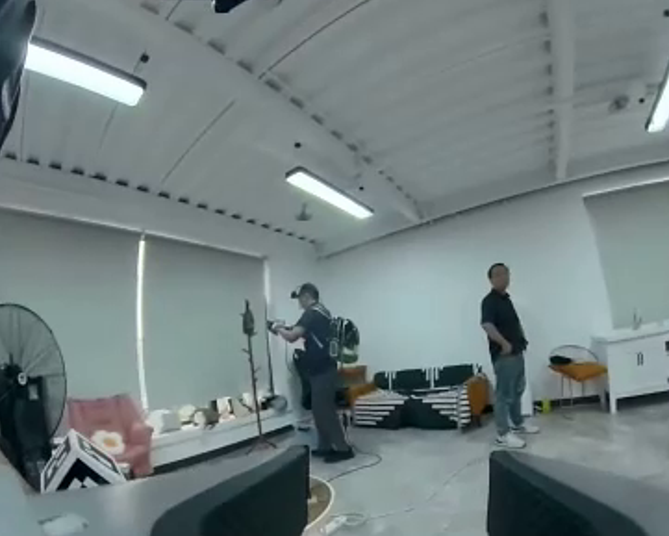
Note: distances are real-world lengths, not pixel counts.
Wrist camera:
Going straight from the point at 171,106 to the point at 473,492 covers 3.4 m.
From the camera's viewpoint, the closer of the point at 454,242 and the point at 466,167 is the point at 466,167.
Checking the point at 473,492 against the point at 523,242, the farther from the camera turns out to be the point at 523,242.
